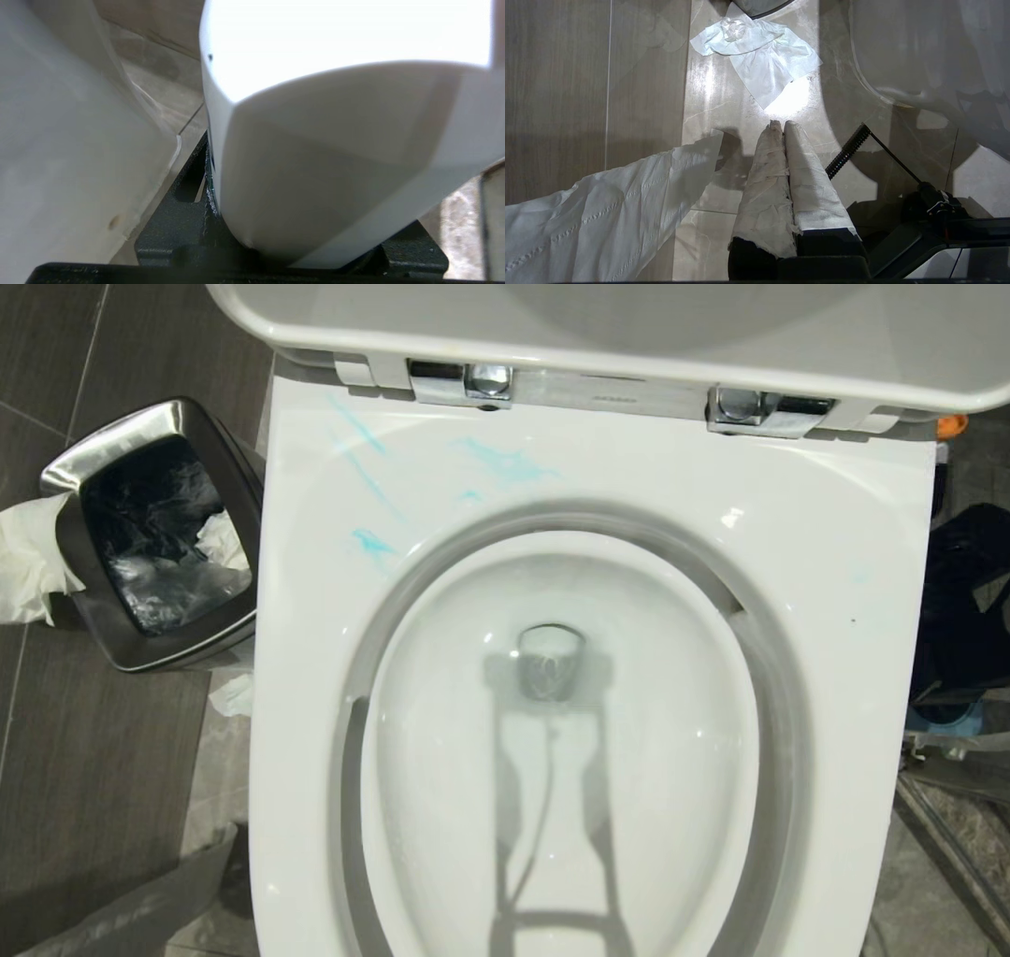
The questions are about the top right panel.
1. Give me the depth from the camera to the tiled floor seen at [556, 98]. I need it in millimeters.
211 mm, roughly.
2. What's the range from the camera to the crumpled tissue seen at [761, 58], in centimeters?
53.8 cm, roughly.
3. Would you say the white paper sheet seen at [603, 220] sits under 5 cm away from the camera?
no
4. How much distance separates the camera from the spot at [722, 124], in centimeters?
Around 56.3 cm.
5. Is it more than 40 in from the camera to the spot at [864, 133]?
no
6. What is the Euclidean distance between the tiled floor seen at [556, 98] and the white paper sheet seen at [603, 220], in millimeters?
Roughly 152 mm.
